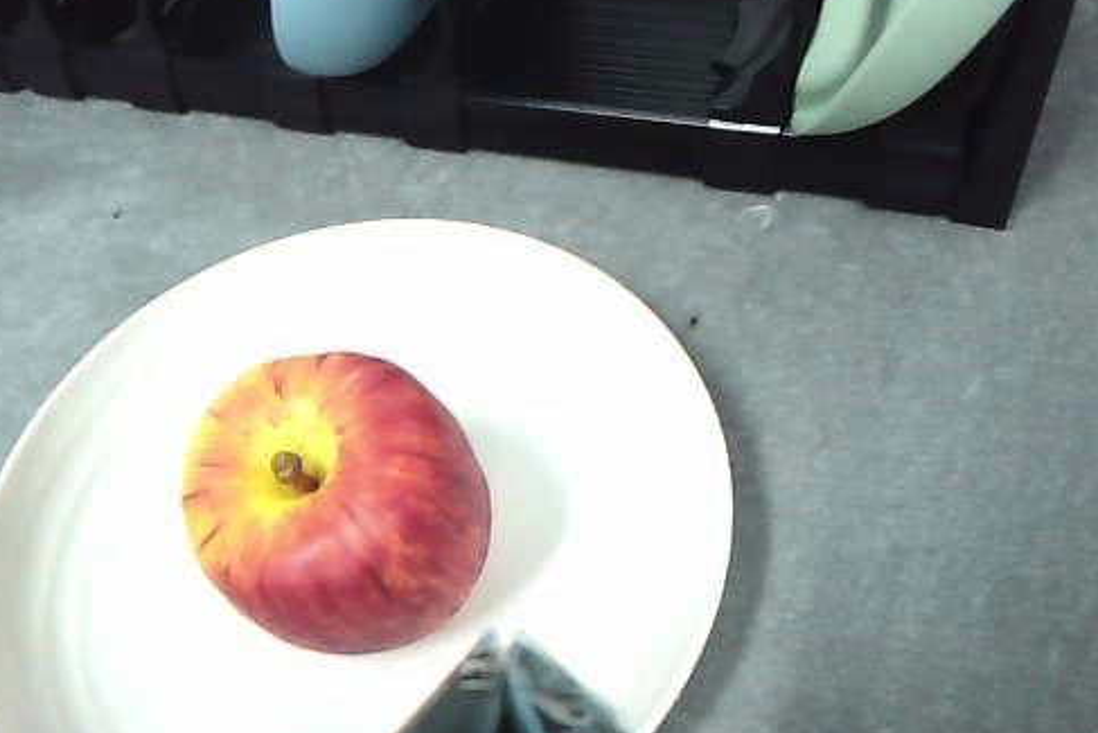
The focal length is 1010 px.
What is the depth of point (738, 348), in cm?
30.4
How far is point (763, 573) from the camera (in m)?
0.265
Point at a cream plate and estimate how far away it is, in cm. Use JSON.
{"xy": [152, 725], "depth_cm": 26.4}
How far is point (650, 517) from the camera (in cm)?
26.6
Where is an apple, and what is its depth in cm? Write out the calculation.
Position in the image: (337, 492)
Edge pixels: (183, 501), (488, 501)
Size in pixels = 488 − 183 = 305 px
Actual size ≈ 6.9 cm
Depth = focal length × actual size ÷ size in pixels = 1010 × 6.9 ÷ 305 = 22.8 cm
